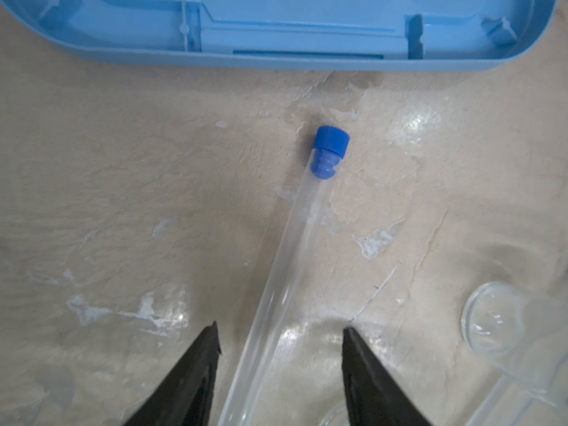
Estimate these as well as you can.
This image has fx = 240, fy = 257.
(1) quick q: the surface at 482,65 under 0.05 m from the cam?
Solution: No
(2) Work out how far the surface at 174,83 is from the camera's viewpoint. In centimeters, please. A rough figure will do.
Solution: In camera coordinates, the surface at 174,83 has a depth of 11 cm.
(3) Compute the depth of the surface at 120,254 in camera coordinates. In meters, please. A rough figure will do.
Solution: Looking through the camera, the surface at 120,254 is about 0.11 m away.
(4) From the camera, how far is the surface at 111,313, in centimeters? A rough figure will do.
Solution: Seen from the camera, the surface at 111,313 lies at a depth of 11 cm.
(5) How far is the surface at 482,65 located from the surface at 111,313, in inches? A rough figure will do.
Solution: Between the surface at 482,65 and the surface at 111,313, the distance is 8 in.
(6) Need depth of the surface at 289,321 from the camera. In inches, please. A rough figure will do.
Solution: The surface at 289,321 lies at roughly 5 in from the camera.
